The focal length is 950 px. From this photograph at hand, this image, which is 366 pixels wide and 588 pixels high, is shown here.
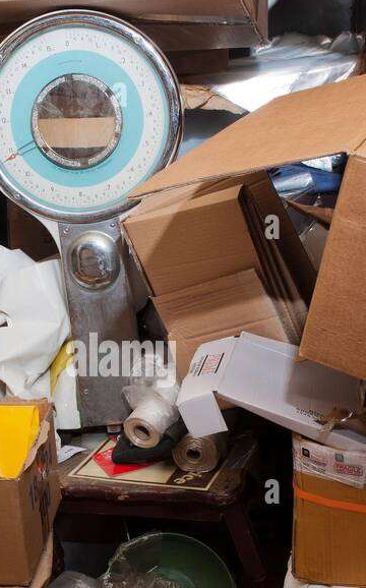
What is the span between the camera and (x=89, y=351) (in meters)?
1.70

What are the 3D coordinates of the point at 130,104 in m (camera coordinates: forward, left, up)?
(1.57, 0.09, 0.30)

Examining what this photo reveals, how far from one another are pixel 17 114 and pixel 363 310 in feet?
2.49

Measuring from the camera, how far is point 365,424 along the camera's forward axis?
1.33 m

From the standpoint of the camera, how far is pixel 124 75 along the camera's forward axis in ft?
5.15

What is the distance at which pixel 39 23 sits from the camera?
5.13 ft

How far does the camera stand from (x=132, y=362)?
5.55ft

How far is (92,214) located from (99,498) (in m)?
0.47

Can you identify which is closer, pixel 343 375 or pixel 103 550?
pixel 343 375

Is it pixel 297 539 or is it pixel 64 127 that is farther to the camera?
pixel 64 127

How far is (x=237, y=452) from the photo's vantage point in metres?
1.60

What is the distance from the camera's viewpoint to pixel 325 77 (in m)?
1.97

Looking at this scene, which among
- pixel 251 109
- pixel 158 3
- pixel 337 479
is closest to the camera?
pixel 337 479

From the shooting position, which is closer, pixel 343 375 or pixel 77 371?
pixel 343 375

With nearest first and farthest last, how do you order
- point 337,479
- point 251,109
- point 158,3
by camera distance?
point 337,479 → point 158,3 → point 251,109

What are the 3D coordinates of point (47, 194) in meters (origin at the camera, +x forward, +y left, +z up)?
(1.61, 0.23, 0.16)

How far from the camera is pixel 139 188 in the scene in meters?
1.24

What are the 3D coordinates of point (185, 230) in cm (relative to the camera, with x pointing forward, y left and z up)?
(159, 0, 10)

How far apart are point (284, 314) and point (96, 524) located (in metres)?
0.64

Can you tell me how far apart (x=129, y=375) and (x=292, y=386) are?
384mm

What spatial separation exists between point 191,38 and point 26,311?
23.5 inches

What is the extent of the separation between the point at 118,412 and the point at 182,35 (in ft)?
2.31

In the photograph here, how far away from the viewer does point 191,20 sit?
1700mm
